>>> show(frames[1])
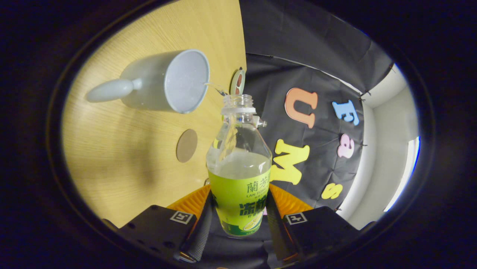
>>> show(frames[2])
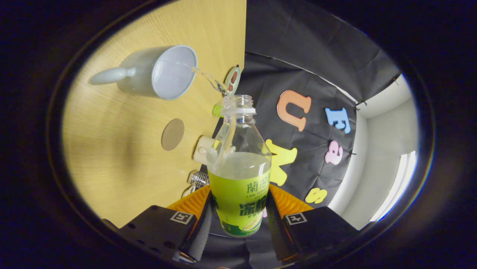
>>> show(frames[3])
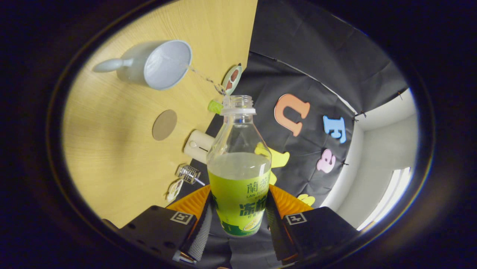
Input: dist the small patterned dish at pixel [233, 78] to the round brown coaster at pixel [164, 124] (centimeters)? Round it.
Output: 51 centimeters
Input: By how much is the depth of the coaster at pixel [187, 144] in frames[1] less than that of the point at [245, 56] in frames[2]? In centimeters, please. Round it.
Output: 42 centimeters
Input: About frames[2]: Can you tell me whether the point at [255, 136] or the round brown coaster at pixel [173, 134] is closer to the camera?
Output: the point at [255, 136]
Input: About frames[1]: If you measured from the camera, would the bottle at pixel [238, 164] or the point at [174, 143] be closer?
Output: the bottle at pixel [238, 164]
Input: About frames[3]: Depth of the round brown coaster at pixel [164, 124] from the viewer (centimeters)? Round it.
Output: 35 centimeters
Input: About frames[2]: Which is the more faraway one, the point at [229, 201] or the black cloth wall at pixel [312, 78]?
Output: the black cloth wall at pixel [312, 78]
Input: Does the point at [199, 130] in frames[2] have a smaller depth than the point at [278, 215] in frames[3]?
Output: no
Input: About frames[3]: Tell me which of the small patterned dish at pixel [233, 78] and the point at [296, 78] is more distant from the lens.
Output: the point at [296, 78]
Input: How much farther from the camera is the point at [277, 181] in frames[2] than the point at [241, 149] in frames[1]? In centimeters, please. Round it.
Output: 68 centimeters
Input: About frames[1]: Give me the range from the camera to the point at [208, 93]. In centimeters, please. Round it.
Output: 41 centimeters
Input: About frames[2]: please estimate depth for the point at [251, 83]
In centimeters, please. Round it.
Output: 79 centimeters
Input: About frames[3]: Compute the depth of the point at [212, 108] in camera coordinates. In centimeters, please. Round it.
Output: 62 centimeters
